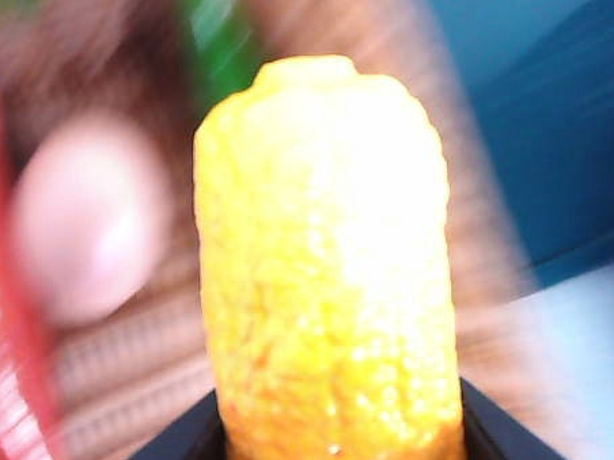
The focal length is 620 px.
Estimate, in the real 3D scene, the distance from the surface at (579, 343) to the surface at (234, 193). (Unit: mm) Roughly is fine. about 213 mm
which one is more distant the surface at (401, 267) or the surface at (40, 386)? the surface at (40, 386)
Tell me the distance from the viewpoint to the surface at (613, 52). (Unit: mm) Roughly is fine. about 284 mm
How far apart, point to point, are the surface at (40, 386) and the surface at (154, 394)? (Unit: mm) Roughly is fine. about 38 mm
